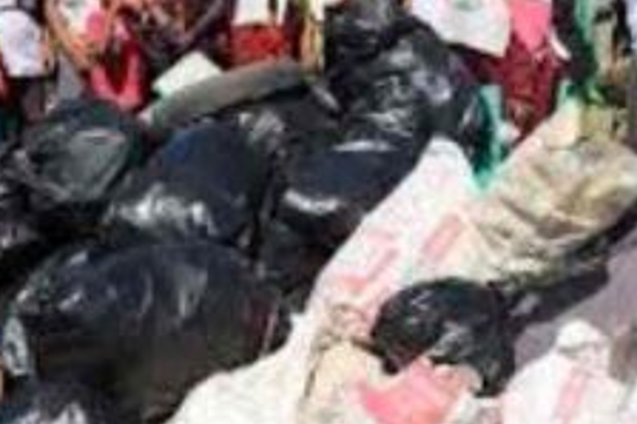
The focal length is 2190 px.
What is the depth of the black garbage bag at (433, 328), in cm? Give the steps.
Edge pixels: (369, 336), (515, 336)
Physical span ≈ 33.8 cm
Span in pixels = 515 - 369 = 146 px
Distance = focal length × physical span / span in pixels = 2190 × 33.8 / 146 = 507.0 cm
